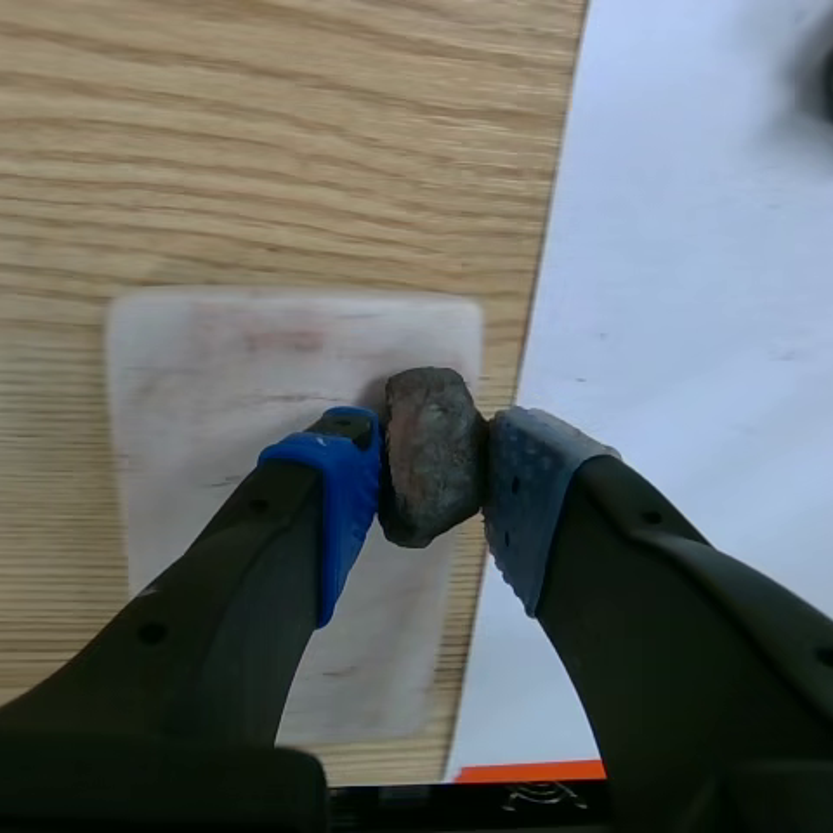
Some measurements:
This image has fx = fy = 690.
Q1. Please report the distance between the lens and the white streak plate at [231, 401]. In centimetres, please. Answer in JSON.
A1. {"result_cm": 11.8}

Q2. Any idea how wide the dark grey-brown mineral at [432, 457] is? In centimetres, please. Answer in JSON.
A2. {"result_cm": 2.1}

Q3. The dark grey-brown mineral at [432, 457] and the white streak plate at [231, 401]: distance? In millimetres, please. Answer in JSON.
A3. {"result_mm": 40}

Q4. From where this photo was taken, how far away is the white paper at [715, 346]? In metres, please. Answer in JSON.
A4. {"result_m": 0.131}

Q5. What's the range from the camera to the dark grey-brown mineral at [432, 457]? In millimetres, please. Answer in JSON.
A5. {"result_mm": 132}

